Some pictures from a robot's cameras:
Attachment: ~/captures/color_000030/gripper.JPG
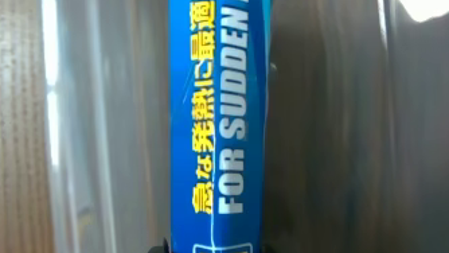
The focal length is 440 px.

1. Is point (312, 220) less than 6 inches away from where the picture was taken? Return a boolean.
false
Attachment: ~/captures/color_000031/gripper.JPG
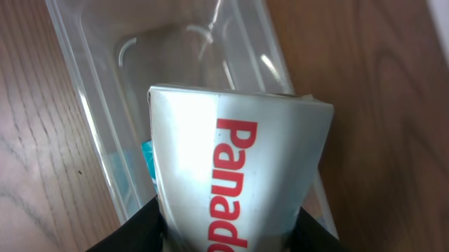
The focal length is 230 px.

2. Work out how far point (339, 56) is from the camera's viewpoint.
about 11.3 inches
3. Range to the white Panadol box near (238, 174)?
about 2.5 inches
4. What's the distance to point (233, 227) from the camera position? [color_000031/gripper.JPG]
about 2.6 inches
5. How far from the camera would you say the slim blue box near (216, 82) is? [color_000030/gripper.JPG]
about 3.1 inches
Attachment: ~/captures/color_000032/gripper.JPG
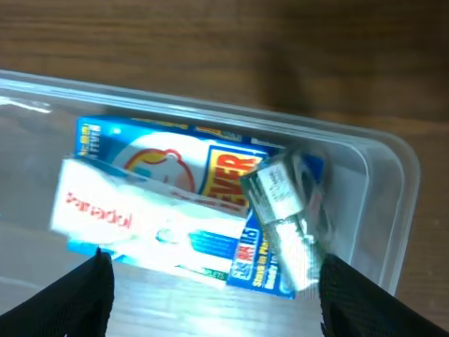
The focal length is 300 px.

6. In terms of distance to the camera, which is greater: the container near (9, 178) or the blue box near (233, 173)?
the container
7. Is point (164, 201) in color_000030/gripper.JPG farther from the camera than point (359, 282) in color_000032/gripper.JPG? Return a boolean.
true
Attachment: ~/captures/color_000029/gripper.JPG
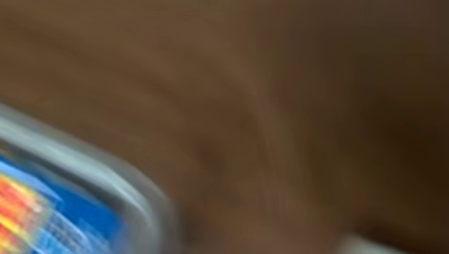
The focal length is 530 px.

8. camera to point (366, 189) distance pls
about 11.3 inches
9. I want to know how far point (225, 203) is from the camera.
about 11.0 inches
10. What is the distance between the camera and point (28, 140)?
about 11.0 inches
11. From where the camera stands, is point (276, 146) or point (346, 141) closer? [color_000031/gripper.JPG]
point (276, 146)
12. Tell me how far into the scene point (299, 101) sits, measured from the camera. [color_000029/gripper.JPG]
about 11.6 inches
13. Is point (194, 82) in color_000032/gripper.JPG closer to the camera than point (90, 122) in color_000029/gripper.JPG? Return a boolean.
true
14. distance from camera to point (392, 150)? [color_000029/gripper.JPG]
about 11.5 inches
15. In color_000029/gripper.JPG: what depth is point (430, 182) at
about 11.4 inches
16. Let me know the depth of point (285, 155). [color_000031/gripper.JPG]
about 2.4 inches
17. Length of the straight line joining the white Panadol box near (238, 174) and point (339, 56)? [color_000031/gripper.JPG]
about 11.2 inches
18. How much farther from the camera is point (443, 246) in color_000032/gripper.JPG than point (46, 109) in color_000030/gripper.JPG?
1.5 inches
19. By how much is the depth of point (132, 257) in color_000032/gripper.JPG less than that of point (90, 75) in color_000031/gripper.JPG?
1.3 inches
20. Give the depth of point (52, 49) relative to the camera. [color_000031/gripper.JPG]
about 8.7 inches
